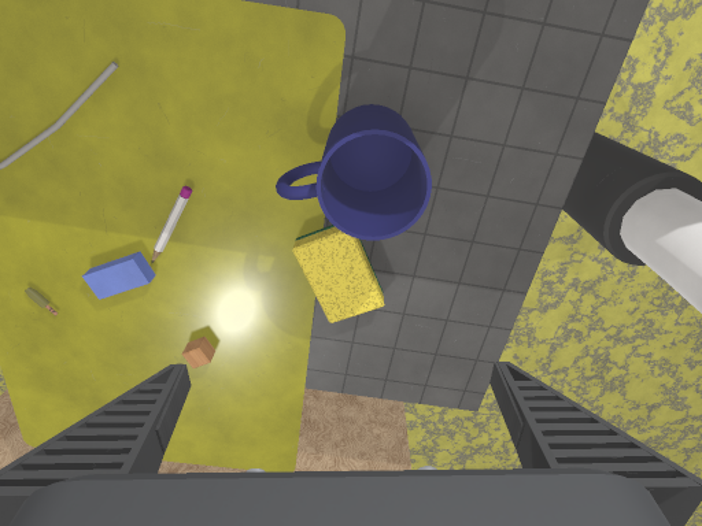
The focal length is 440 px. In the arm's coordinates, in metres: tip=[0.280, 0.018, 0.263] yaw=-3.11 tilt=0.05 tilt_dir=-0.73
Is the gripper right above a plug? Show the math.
Plug: pixel (39, 299)
Going straight down, the gripper lands at: (353, 153)
Error right in the image: about -0.323 m
Error up in the image: about -0.154 m
Image right, in the arm's axes = (cos(yaw), sin(yaw)) = (cos(-3.11), sin(-3.11)) = (-1.000, -0.032)
Image up, in the arm's axes = (-sin(yaw), cos(yaw)) = (0.032, -1.000)
Move = error right * image right + error up * image up = -0.323 * (-1.000, -0.032) + (-0.154) * (0.032, -1.000) = (0.318, 0.164) m
Target = tip + move = (0.280, 0.018) + (0.318, 0.164) = (0.598, 0.182) m
Length of the move = sqrt(0.318^2 + 0.164^2) = 0.358 m
Lined up (within 0.02 m)? 0.358 >= 0.02, so no
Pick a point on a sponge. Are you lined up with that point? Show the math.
Sponge: pixel (339, 273)
Going straight down, the gripper lands at: (353, 153)
Error right in the image: about -0.011 m
Error up in the image: about -0.107 m
Image right, in the arm's axes = (cos(yaw), sin(yaw)) = (cos(-3.11), sin(-3.11)) = (-1.000, -0.032)
Image up, in the arm's axes = (-sin(yaw), cos(yaw)) = (0.032, -1.000)
Move = error right * image right + error up * image up = -0.011 * (-1.000, -0.032) + (-0.107) * (0.032, -1.000) = (0.008, 0.107) m
Target = tip + move = (0.280, 0.018) + (0.008, 0.107) = (0.288, 0.125) m
Length of the move = sqrt(0.008^2 + 0.107^2) = 0.107 m
Lined up (within 0.02 m)? 0.107 >= 0.02, so no
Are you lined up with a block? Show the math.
Block: pixel (119, 276)
Going straight down, the gripper lands at: (353, 153)
Error right in the image: about -0.226 m
Error up in the image: about -0.119 m
Image right, in the arm's axes = (cos(yaw), sin(yaw)) = (cos(-3.11), sin(-3.11)) = (-1.000, -0.032)
Image up, in the arm's axes = (-sin(yaw), cos(yaw)) = (0.032, -1.000)
Move = error right * image right + error up * image up = -0.226 * (-1.000, -0.032) + (-0.119) * (0.032, -1.000) = (0.222, 0.126) m
Target = tip + move = (0.280, 0.018) + (0.222, 0.126) = (0.502, 0.144) m
Length of the move = sqrt(0.222^2 + 0.126^2) = 0.255 m
Lined up (within 0.02 m)? 0.255 >= 0.02, so no
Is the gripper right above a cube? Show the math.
Cube: pixel (199, 352)
Going straight down, the gripper lands at: (353, 153)
Error right in the image: about -0.161 m
Error up in the image: about -0.208 m
Image right, in the arm's axes = (cos(yaw), sin(yaw)) = (cos(-3.11), sin(-3.11)) = (-1.000, -0.032)
Image up, in the arm's axes = (-sin(yaw), cos(yaw)) = (0.032, -1.000)
Move = error right * image right + error up * image up = -0.161 * (-1.000, -0.032) + (-0.208) * (0.032, -1.000) = (0.154, 0.213) m
Target = tip + move = (0.280, 0.018) + (0.154, 0.213) = (0.434, 0.231) m
Length of the move = sqrt(0.154^2 + 0.213^2) = 0.263 m
Lined up (within 0.02 m)? 0.263 >= 0.02, so no
